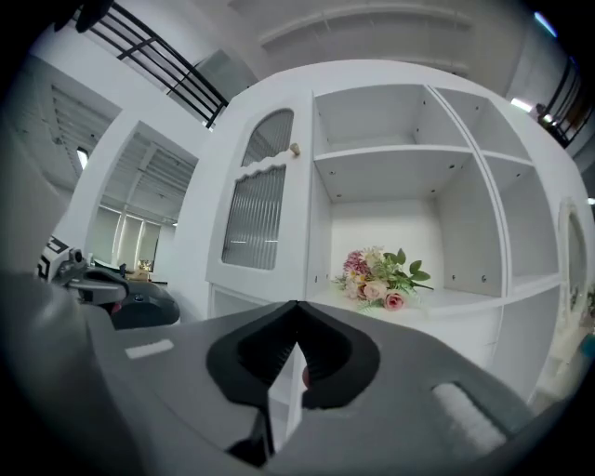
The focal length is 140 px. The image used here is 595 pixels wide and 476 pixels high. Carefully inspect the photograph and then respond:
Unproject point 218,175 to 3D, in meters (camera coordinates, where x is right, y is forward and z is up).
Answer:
(-0.582, 0.926, 0.442)

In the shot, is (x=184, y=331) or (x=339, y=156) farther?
(x=339, y=156)

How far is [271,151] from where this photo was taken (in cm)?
34.7

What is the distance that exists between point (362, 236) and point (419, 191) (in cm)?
23.7

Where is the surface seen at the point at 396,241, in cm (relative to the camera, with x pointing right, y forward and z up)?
(31.4, 39.2, -2.1)

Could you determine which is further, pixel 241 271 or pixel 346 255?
pixel 346 255

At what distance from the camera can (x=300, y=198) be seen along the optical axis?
0.267 metres

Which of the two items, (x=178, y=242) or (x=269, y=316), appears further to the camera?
(x=178, y=242)

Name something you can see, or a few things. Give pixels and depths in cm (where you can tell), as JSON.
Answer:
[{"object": "shelves", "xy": [399, 153], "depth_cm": 24.0}, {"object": "narrow arched panel", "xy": [574, 271]}]

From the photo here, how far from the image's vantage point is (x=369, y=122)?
0.430 m

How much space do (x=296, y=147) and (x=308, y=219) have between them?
0.166m

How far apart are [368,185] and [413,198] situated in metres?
0.185

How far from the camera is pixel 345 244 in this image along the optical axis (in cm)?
45.9

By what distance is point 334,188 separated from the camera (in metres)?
0.408

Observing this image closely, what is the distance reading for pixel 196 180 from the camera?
3.669 feet

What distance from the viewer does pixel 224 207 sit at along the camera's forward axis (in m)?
0.375

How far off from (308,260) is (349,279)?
0.298 feet

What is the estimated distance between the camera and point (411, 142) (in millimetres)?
426
